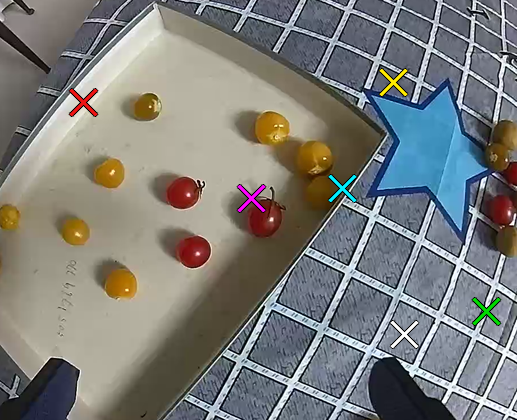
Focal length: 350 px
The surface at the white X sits 22.5 centimeters from the camera.
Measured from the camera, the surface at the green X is 22.6 centimeters away.
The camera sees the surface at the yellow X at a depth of 26.5 centimeters.
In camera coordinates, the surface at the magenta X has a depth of 24.4 centimeters.
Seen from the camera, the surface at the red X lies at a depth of 25.7 centimeters.
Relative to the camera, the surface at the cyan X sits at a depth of 23.6 centimeters.
